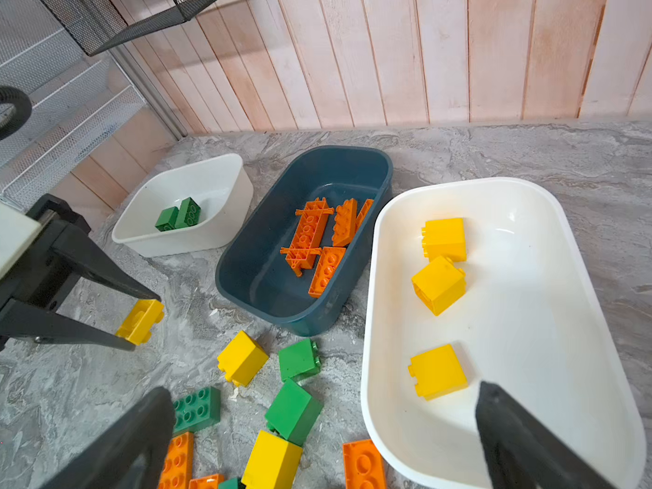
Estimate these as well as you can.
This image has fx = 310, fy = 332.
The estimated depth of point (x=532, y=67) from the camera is 407mm.
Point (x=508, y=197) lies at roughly 313mm from the camera.
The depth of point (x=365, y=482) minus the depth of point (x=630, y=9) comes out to -66mm.
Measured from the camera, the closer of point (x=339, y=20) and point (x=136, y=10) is point (x=339, y=20).
